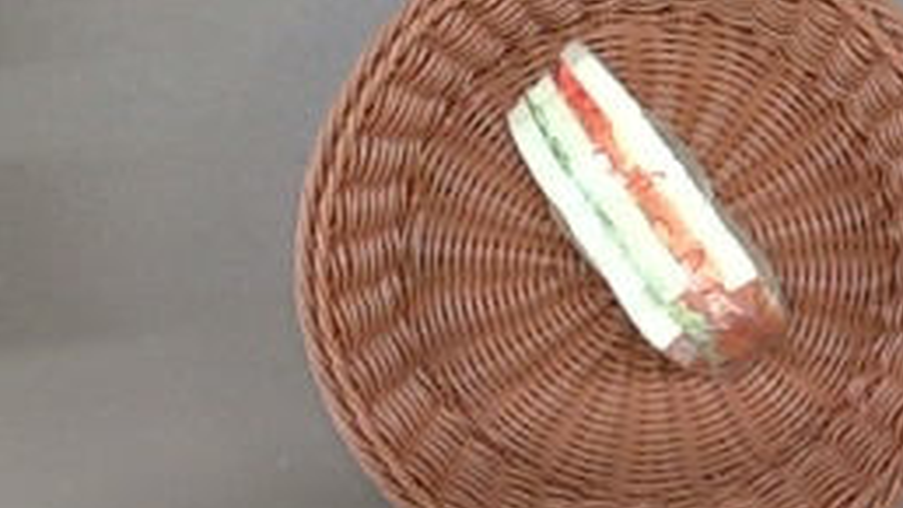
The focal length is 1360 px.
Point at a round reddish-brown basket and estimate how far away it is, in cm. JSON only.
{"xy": [428, 380], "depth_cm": 61.6}
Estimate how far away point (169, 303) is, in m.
0.622
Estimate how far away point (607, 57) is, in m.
0.586
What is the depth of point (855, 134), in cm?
59.5
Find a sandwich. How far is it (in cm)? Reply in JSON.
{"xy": [642, 204], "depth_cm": 51.0}
